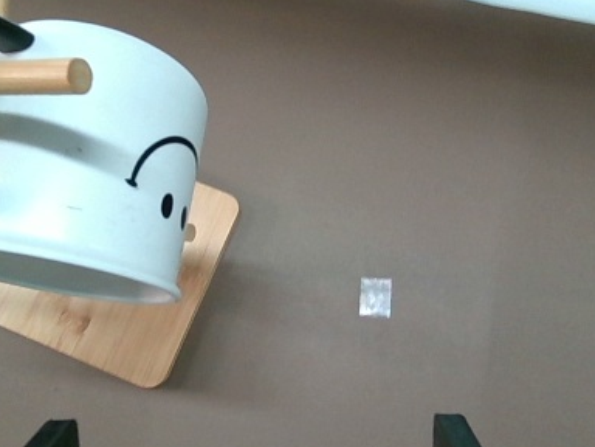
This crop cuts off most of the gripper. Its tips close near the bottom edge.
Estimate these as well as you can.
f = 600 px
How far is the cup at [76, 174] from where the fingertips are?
Approximately 3.9 in.
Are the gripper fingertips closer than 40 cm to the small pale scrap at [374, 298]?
yes
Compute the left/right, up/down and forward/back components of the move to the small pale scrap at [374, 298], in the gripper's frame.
Right by 2.7 in, then down by 1.6 in, then forward by 12.1 in.
